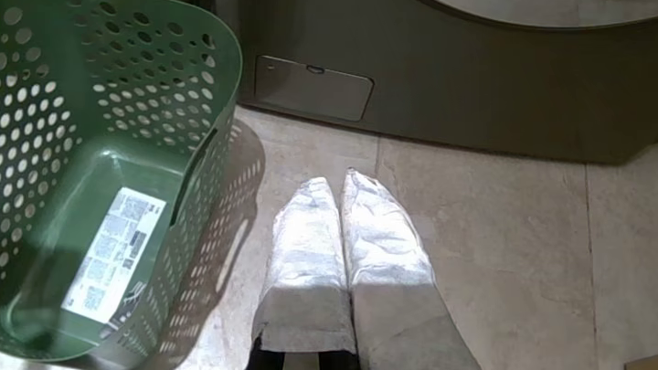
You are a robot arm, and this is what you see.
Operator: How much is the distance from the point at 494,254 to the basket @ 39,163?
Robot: 0.655 meters
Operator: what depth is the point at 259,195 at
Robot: Its depth is about 0.885 meters.
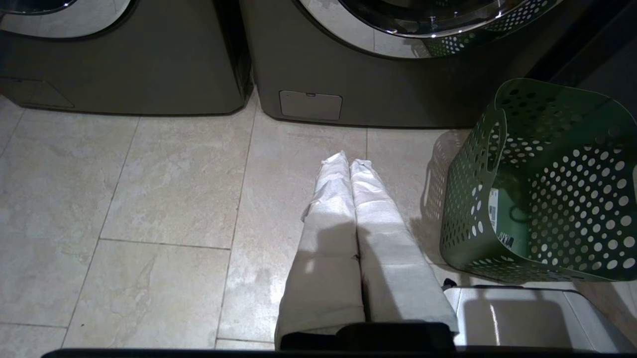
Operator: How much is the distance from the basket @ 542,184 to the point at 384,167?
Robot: 0.409 meters
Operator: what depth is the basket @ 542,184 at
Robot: Its depth is about 0.827 meters.
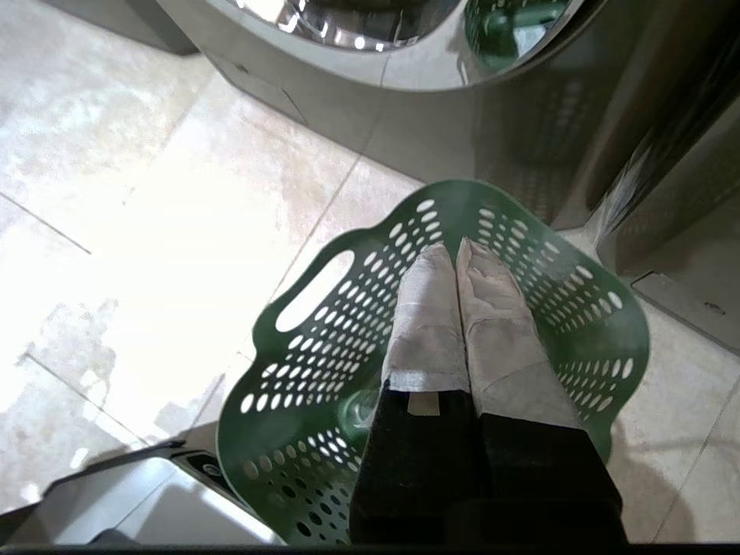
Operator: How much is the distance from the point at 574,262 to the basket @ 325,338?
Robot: 0.293 meters
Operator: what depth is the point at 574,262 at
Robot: Its depth is about 0.484 meters.
